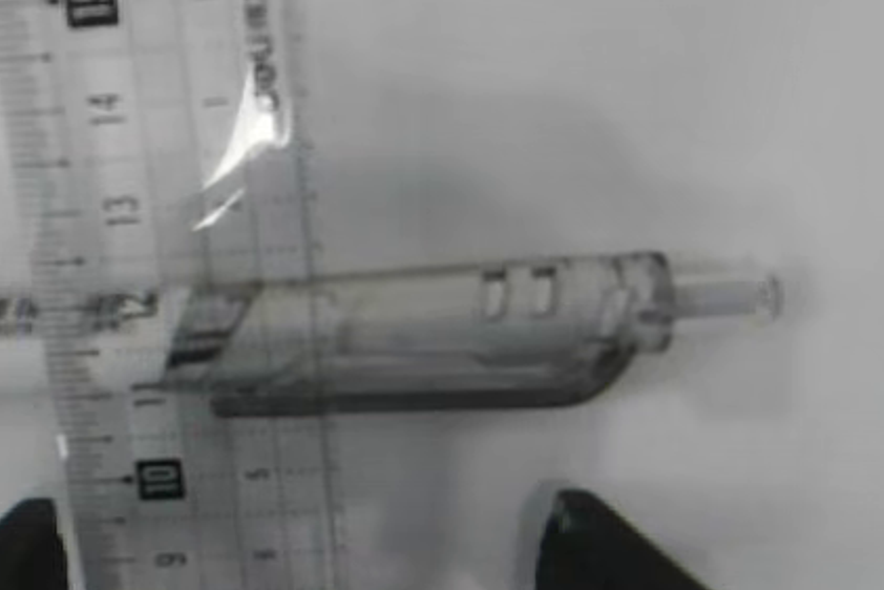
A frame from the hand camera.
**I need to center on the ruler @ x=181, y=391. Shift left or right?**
Left.

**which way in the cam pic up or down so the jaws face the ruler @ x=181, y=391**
Up.

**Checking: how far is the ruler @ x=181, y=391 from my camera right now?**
About 4.4 inches.

